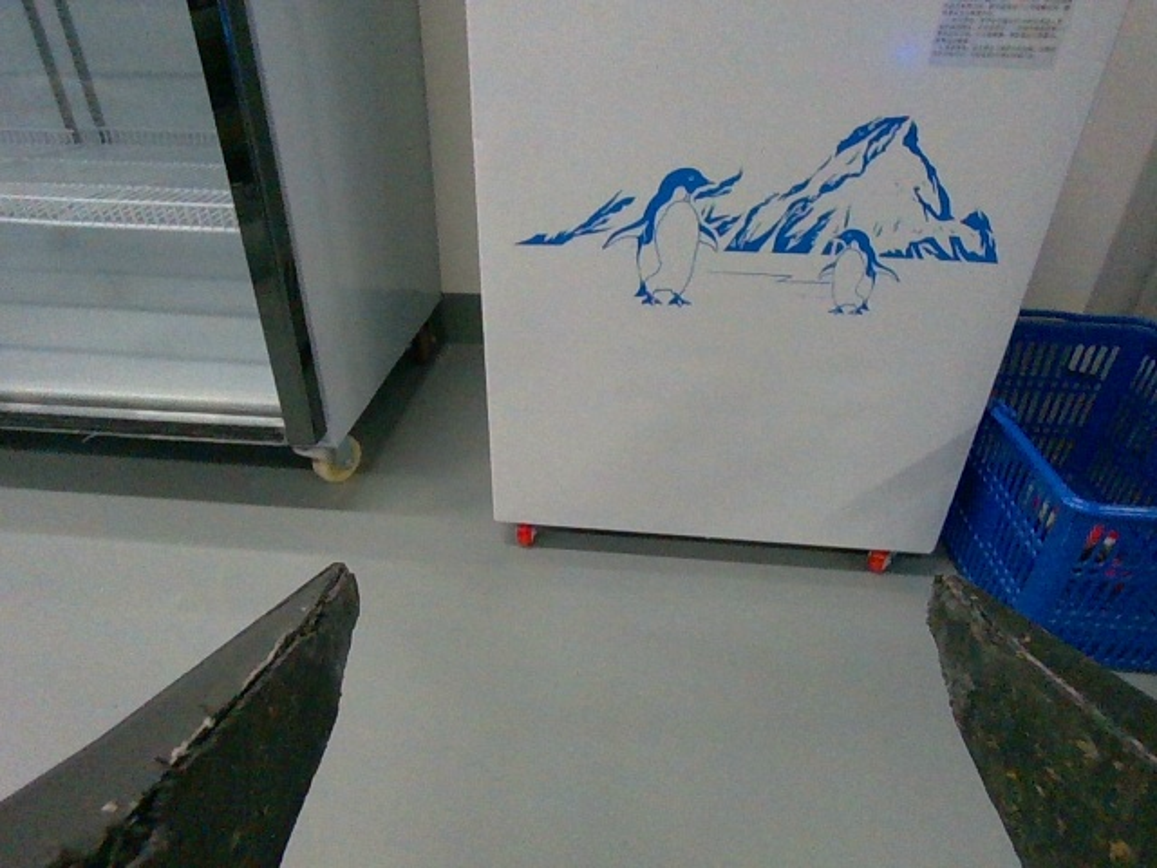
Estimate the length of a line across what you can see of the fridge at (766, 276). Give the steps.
Real size ≈ 49.7 cm
Edges: (481, 276), (1029, 276)
Size in pixels = 1029 - 481 = 548 px
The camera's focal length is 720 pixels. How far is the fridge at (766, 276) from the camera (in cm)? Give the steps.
Depth = focal length × real size / size in pixels = 720 × 49.7 / 548 = 65.3 cm
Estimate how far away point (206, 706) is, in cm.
7.0
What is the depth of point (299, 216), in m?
0.74
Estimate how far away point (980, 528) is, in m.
0.79
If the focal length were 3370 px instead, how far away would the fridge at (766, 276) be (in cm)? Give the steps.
Depth = focal length × real size / size in pixels = 3370 × 49.7 / 548 = 305.6 cm
